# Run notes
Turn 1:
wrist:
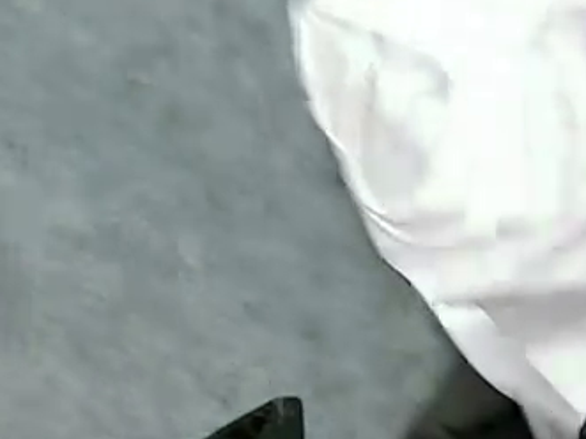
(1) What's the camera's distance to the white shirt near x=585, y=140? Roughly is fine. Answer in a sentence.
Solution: It's 210 mm away.
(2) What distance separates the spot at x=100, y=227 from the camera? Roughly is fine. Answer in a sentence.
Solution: I'd estimate 232 mm.
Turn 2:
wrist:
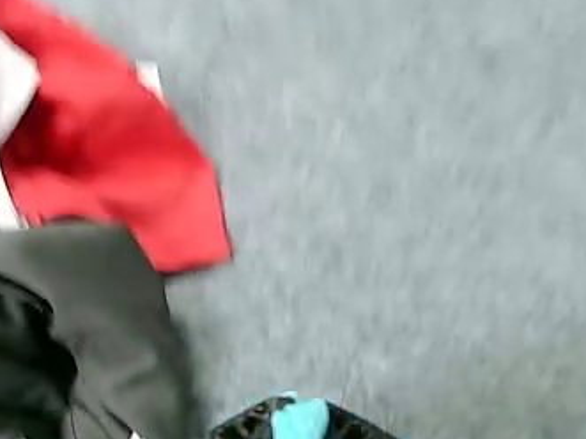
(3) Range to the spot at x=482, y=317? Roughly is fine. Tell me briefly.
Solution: Around 396 mm.
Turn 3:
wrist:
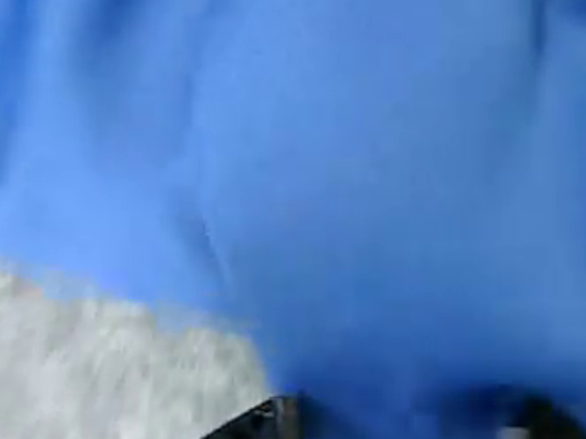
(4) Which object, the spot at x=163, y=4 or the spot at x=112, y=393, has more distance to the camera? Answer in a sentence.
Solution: The more distant is the spot at x=112, y=393.
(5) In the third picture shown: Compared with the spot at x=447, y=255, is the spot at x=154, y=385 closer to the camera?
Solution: No.
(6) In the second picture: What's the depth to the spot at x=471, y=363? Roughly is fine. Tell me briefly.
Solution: About 385 mm.
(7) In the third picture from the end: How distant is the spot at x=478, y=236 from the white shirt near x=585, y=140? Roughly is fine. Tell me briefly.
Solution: Roughly 37 mm.
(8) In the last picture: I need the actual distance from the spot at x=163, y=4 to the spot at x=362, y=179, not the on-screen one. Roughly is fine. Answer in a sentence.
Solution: It's about 43 mm.
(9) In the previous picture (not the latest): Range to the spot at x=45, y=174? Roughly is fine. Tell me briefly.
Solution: Estimated at 413 mm.
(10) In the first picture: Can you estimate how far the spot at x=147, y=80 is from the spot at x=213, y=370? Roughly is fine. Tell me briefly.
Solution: Straight line: 84 mm.
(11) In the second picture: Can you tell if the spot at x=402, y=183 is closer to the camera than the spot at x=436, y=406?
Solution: No.
